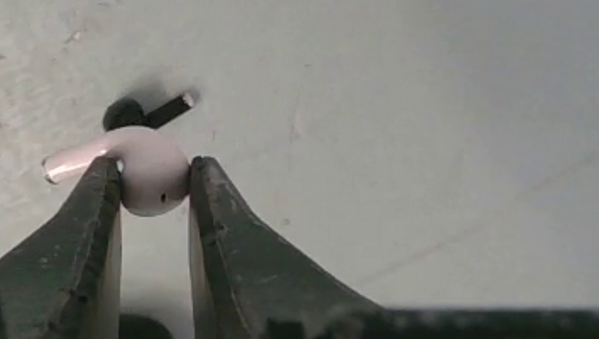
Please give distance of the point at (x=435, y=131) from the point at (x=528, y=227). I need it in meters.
It's about 0.048 meters.

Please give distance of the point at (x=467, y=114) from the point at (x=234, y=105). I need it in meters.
It's about 0.078 meters.

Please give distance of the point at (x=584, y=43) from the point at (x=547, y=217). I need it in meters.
It's about 0.061 meters.

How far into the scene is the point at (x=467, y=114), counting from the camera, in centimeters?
It's roughly 25.9 centimeters from the lens.

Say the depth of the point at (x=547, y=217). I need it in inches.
The camera is 10.8 inches from the point at (x=547, y=217).

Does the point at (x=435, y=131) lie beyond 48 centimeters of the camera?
no

